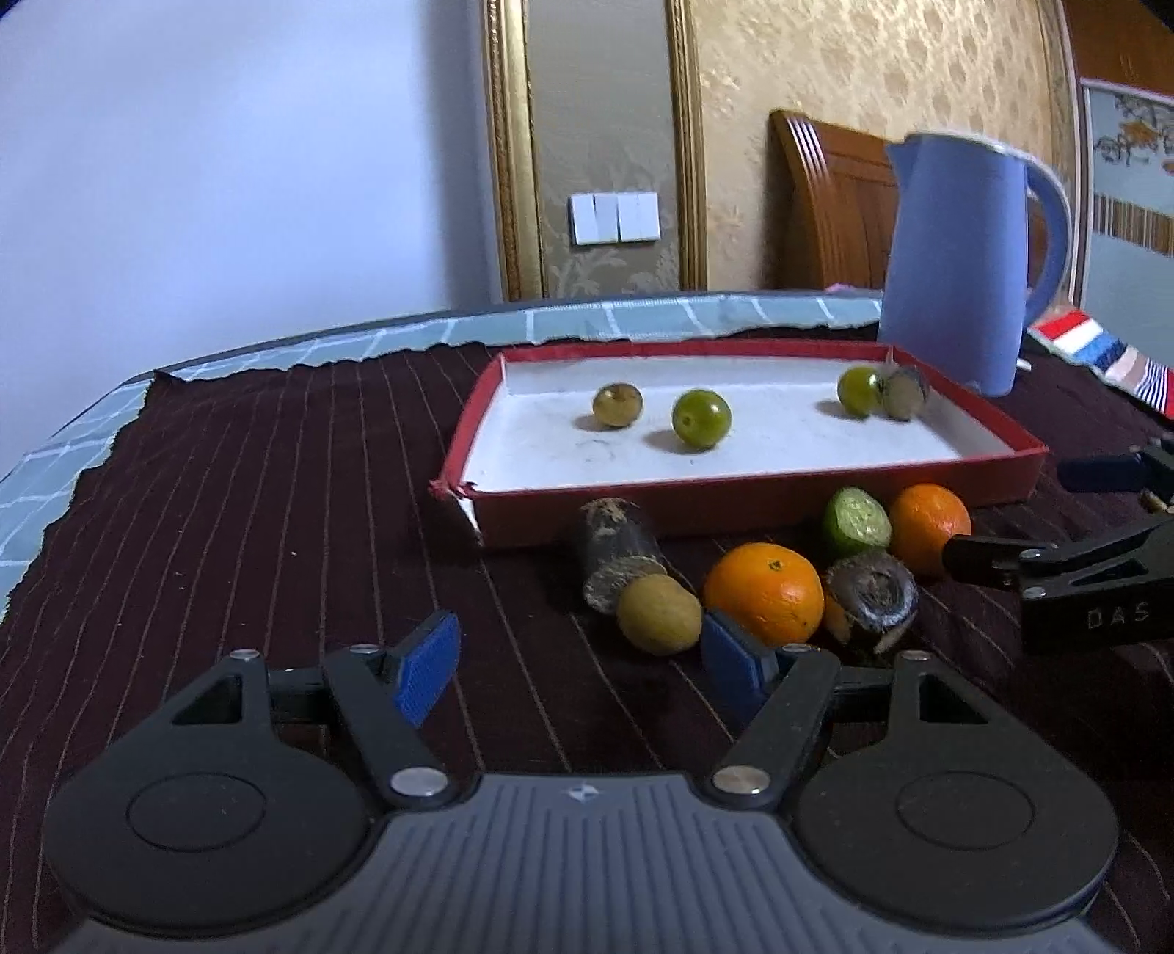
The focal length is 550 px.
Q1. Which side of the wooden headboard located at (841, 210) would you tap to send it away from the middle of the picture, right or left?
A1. left

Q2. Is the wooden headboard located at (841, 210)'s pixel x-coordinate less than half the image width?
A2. no

